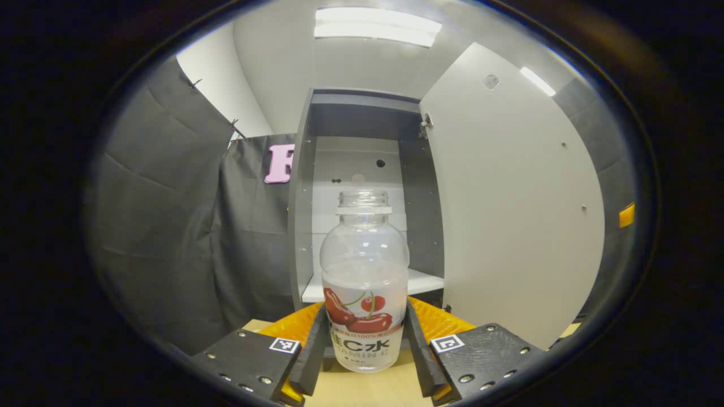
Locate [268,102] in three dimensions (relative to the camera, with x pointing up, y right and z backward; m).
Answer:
(1.786, -1.410, -2.069)

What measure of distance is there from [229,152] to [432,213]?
1.383 m

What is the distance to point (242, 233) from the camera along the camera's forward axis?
2.841 ft

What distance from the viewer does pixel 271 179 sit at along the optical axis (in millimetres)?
1086

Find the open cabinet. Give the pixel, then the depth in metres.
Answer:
(358,158), 0.729 metres

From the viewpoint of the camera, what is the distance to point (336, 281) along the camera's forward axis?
0.099m

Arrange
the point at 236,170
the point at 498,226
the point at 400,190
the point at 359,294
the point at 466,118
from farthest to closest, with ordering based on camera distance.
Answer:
the point at 236,170 → the point at 400,190 → the point at 466,118 → the point at 498,226 → the point at 359,294

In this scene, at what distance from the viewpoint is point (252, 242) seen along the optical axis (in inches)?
34.00

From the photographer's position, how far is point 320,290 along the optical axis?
0.399 metres

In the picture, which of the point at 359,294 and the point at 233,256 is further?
the point at 233,256

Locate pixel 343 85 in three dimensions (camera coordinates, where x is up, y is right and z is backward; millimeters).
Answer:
(1851, -239, -1927)

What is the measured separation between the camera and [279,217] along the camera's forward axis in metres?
0.978

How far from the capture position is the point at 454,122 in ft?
1.163

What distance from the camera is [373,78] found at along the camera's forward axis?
1.806 m

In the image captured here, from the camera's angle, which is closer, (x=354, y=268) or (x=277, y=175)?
(x=354, y=268)

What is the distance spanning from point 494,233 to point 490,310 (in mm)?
174

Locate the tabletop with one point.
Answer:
(362,387)

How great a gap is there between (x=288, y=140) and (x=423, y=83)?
2.052m

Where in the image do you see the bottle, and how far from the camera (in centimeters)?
(364, 282), 9.5 centimeters

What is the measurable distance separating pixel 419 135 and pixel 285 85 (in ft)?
7.739
